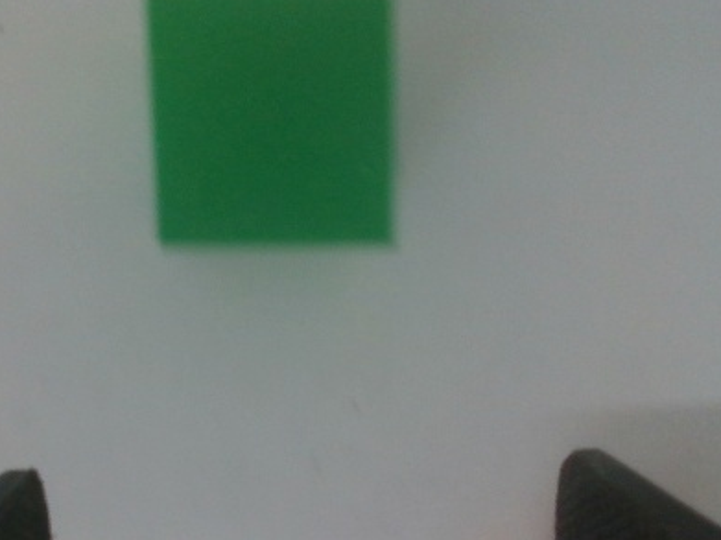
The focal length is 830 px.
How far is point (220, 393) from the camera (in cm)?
23.0
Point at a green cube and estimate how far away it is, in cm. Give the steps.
Position in the image: (270, 58)
Edges: (153, 116), (390, 116)
Apparent size = 390 − 153 = 237 px
Actual size ≈ 5.7 cm
Distance = focal length × actual size / apparent size = 830 × 5.7 / 237 = 20.0 cm
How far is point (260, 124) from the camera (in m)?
0.196
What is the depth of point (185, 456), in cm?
23.0
